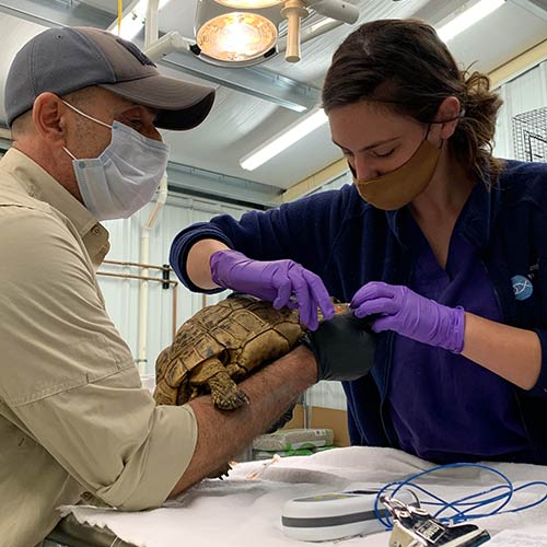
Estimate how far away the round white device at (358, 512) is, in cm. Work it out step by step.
Opposite edges: (280, 521), (418, 505)
True span ≈ 17.9 cm
Span in the image = sqrt((418 - 280)^2 + (521 - 505)^2) = 139 px
Focal length ≈ 590 px
Distance = focal length * true span / span in the image = 590 * 17.9 / 139 = 76.0 cm
